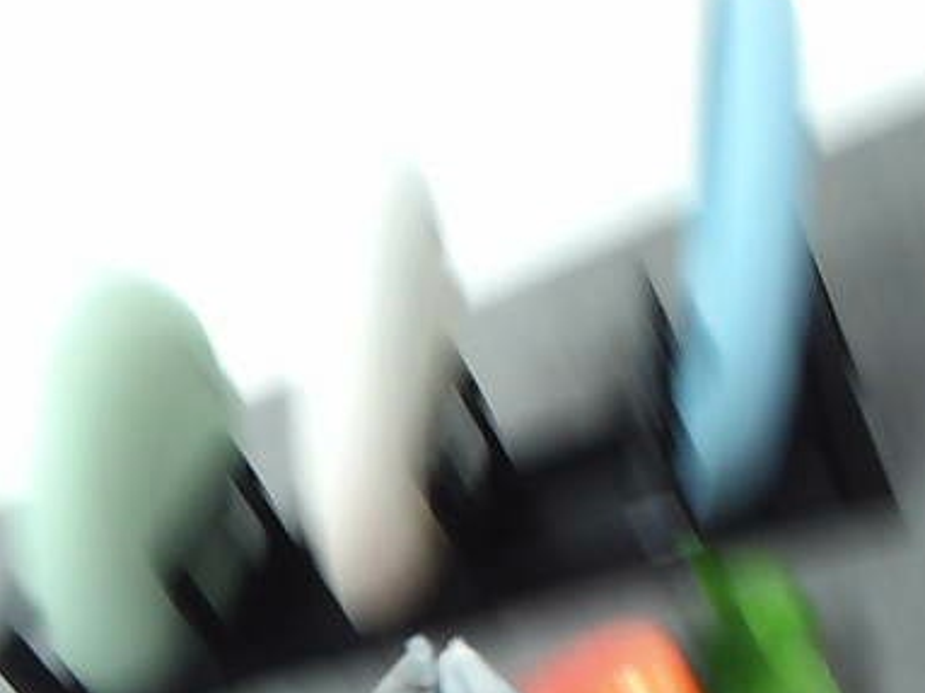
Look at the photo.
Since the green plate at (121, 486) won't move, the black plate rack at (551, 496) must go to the left in the image to meet it.
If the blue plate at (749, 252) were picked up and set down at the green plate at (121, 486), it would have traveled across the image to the left.
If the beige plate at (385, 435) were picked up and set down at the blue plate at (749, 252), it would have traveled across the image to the right.
